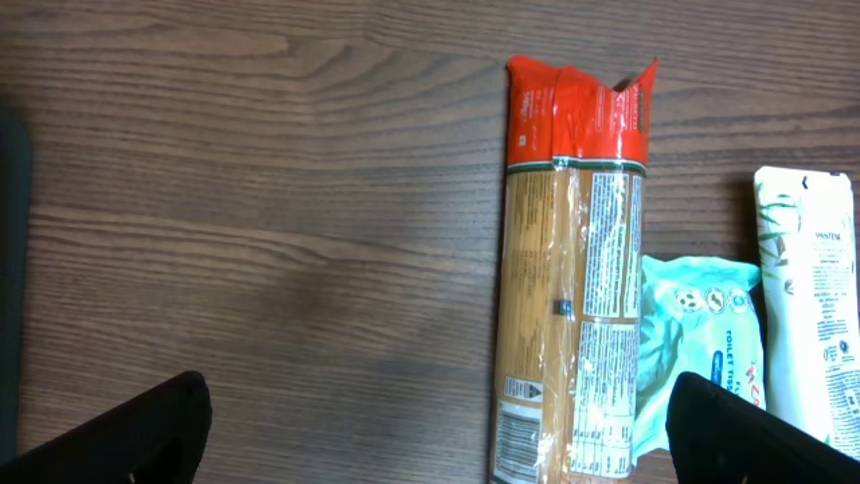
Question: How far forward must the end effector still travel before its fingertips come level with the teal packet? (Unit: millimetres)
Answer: 124 mm

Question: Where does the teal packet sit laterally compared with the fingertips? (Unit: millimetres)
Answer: right: 150 mm

